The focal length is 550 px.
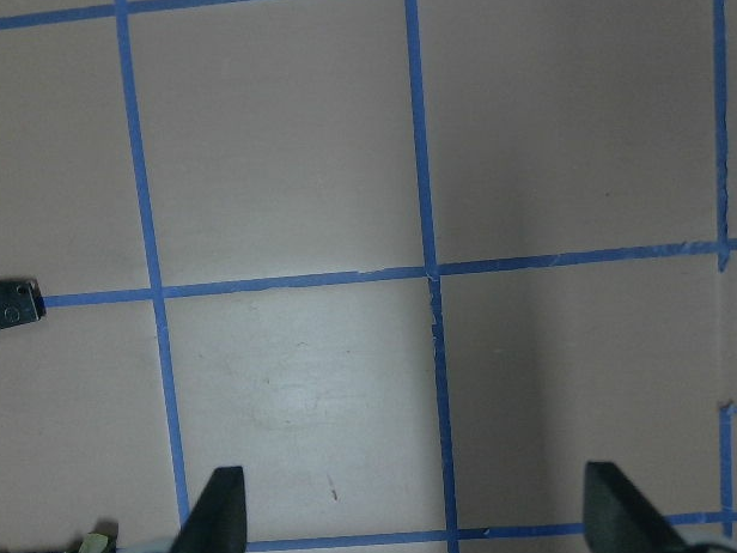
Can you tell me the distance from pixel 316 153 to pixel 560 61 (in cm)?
21.3

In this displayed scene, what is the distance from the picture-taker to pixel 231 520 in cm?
13.2

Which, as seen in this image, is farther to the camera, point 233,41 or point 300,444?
point 300,444

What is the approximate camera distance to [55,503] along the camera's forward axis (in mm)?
509

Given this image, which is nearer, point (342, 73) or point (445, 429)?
point (342, 73)

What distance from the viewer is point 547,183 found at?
462 mm

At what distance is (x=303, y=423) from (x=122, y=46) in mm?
355

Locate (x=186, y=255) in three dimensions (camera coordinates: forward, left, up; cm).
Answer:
(47.9, 15.8, 1.8)

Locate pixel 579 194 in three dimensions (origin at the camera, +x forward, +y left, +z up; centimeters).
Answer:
(46.2, -17.6, 6.8)

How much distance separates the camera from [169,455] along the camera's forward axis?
0.500 meters

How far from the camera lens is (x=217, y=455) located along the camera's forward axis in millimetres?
498

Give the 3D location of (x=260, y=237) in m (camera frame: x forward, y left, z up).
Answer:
(0.475, 0.093, 0.033)

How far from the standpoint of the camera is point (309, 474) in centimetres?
49.7

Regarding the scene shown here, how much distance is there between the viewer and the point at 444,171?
46.4cm

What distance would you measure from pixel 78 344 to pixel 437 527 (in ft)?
1.178

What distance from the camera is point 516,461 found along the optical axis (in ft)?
1.604

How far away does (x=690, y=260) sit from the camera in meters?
0.464

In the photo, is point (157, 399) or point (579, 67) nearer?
point (579, 67)

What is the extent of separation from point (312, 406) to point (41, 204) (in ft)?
0.963

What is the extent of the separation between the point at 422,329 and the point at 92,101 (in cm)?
34.1

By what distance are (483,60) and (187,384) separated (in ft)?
1.230
